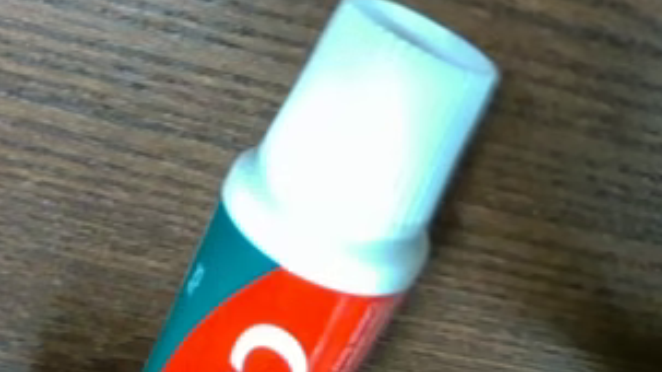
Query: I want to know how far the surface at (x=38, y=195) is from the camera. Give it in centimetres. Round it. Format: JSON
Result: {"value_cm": 9}
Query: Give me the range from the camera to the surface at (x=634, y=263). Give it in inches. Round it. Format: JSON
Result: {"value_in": 3}
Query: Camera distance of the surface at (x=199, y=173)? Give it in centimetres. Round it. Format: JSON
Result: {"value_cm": 9}
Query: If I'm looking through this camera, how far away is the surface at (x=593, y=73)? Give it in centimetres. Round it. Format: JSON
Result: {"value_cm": 8}
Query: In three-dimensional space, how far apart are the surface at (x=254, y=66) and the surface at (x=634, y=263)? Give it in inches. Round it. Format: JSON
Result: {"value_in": 2}
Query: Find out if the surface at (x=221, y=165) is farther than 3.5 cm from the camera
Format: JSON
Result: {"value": true}
